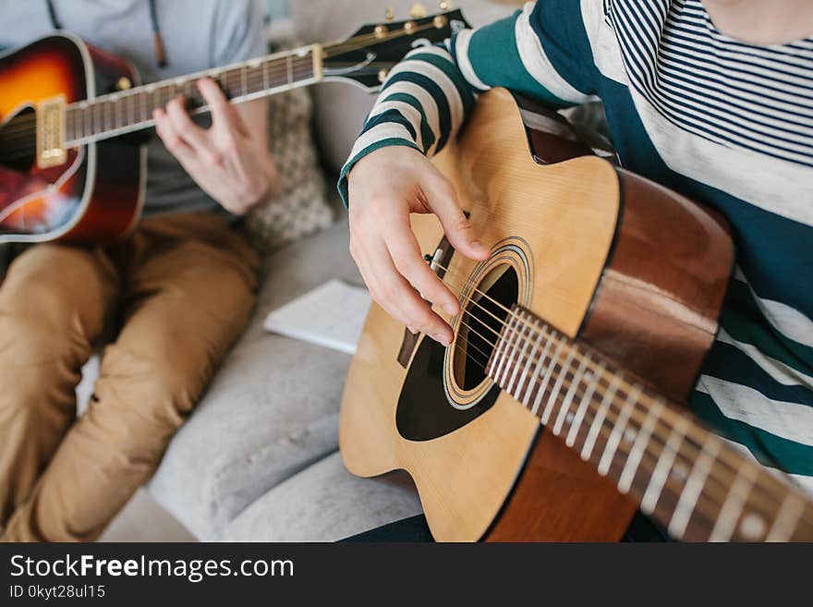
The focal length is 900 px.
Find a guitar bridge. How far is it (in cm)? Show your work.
Pixel: (441, 273)
Endpoints: (401, 365), (445, 236)
Size in the image = √((445 − 401)² + (365 − 236)²) = 136 px
Real size ≈ 13.0 cm
Depth = focal length × real size / size in the image = 900 × 13.0 / 136 = 86.0 cm
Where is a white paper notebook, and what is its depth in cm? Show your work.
Pixel: (324, 316)
Endpoints: (263, 324), (369, 309)
Size in the image = √((369 − 263)² + (324 − 309)²) = 107 px
Real size ≈ 14.3 cm
Depth = focal length × real size / size in the image = 900 × 14.3 / 107 = 120.3 cm
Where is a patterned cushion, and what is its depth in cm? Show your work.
Pixel: (294, 176)
Endpoints: (286, 44), (286, 242)
Size in the image = 242 − 44 = 198 px
Real size ≈ 31.9 cm
Depth = focal length × real size / size in the image = 900 × 31.9 / 198 = 145.0 cm
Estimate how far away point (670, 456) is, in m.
0.603
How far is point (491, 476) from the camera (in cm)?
69.2
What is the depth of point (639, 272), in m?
0.663
